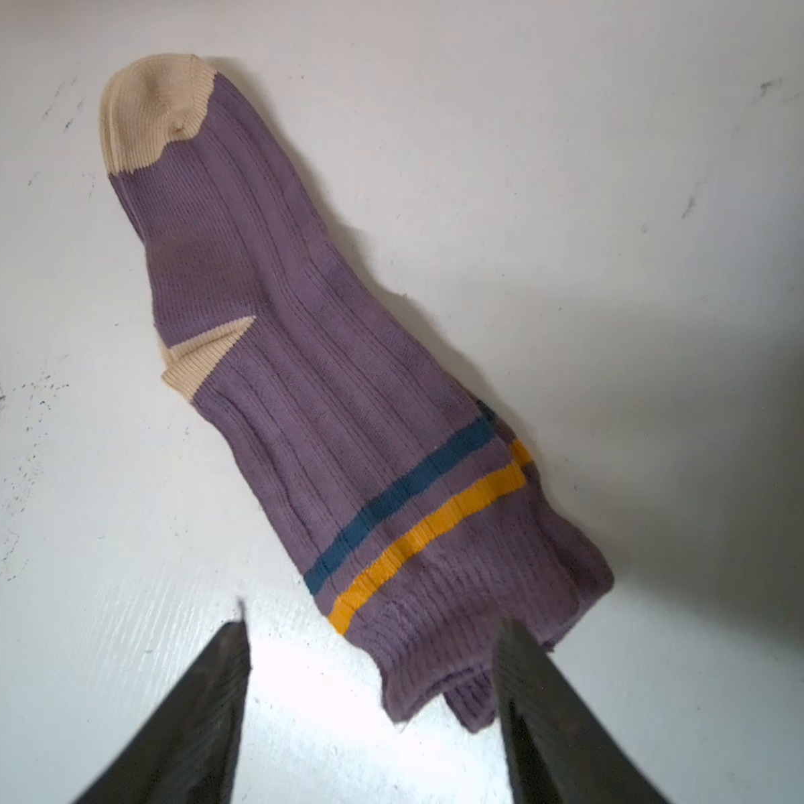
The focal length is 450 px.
The approach depth from the fingertips to the sock near (428, 545) is about six centimetres.
Horizontally, the sock near (428, 545) is offset from the gripper to the right.
